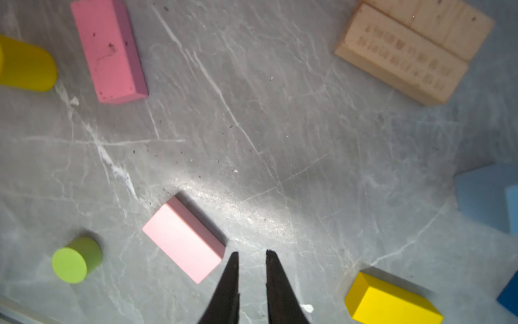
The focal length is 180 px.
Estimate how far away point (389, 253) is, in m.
0.146
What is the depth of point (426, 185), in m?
0.136
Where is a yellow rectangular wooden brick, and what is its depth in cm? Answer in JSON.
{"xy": [387, 50], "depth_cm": 11.1}
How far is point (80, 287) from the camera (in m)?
0.169
